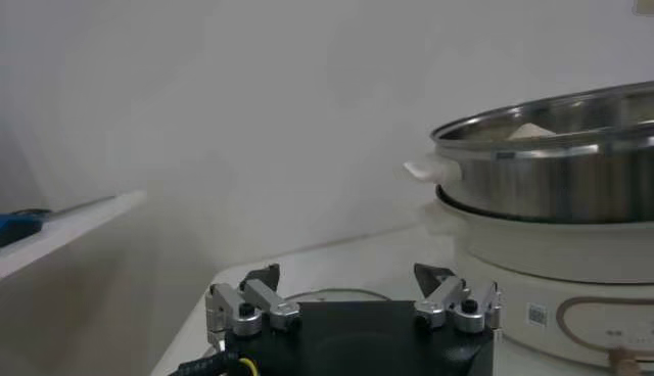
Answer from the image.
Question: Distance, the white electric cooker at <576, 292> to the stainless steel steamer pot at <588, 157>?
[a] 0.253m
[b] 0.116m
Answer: b

